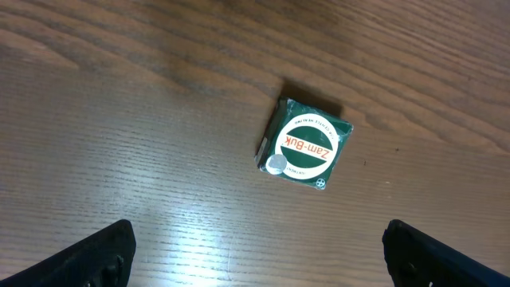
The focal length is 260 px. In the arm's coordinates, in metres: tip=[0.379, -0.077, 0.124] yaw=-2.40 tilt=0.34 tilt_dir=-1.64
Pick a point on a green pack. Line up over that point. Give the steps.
Green pack: at (307, 135)
Spot straight below the gripper: (216, 149)
Offset right in the picture: about 0.071 m
Offset up in the picture: about 0.015 m
Picture right, in the arm's axes = (cos(yaw), sin(yaw)) = (cos(-2.40), sin(-2.40)) = (-0.737, -0.675)
Picture up, in the arm's axes = (-sin(yaw), cos(yaw)) = (0.675, -0.737)
Move = offset right * picture right + offset up * picture up = 0.071 * (-0.737, -0.675) + 0.015 * (0.675, -0.737) = (-0.042, -0.059) m
Target = tip + move = (0.379, -0.077) + (-0.042, -0.059) = (0.337, -0.136) m
Distance to move = sqrt((-0.042)^2 + (-0.059)^2) = 0.072 m
Lined up before the move (within 0.02 m)? 0.072 >= 0.02, so no
